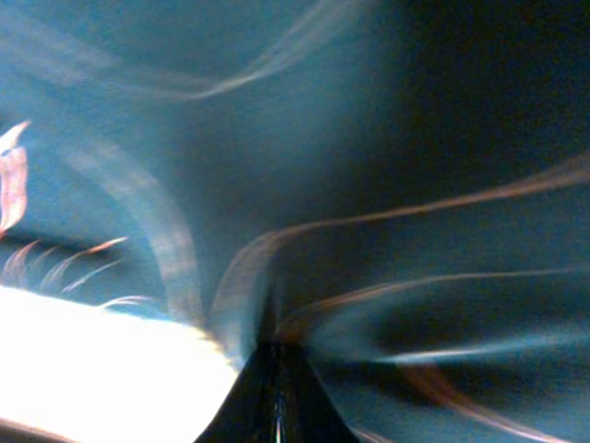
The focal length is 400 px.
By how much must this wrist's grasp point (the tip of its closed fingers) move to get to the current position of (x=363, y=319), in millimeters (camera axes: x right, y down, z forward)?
(22, -10, 6)

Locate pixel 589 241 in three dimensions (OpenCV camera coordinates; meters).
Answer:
(0.053, 0.004, 0.074)

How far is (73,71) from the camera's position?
0.258 feet

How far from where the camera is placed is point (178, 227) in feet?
0.323

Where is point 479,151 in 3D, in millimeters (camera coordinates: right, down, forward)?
(31, -12, 69)

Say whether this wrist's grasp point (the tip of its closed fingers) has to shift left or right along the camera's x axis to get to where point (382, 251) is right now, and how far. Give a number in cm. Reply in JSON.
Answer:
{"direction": "right", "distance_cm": 2.3}

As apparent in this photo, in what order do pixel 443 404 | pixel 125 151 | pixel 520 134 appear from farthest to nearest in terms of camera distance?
pixel 443 404, pixel 125 151, pixel 520 134

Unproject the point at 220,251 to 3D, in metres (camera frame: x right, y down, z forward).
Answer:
(-0.019, 0.008, 0.100)

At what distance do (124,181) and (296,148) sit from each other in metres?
0.045

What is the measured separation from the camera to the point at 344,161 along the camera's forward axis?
0.250 feet

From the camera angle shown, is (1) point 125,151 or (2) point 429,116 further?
(1) point 125,151

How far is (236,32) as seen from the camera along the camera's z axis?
66mm

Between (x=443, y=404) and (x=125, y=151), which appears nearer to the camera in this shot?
(x=125, y=151)

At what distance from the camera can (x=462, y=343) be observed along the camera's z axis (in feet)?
0.318

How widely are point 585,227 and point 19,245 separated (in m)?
0.151

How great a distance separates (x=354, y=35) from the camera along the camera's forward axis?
62 millimetres

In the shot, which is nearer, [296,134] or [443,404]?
[296,134]

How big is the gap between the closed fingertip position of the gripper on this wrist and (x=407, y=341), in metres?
0.034

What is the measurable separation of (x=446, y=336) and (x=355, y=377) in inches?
1.19

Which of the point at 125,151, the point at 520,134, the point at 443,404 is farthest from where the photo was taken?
the point at 443,404

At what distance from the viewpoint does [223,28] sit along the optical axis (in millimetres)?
66

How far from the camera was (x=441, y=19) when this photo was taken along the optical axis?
58mm

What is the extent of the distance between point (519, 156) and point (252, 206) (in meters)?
0.052

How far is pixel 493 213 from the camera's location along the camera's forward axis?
0.246 ft

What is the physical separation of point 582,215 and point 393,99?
39 mm

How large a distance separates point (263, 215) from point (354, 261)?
0.90 inches
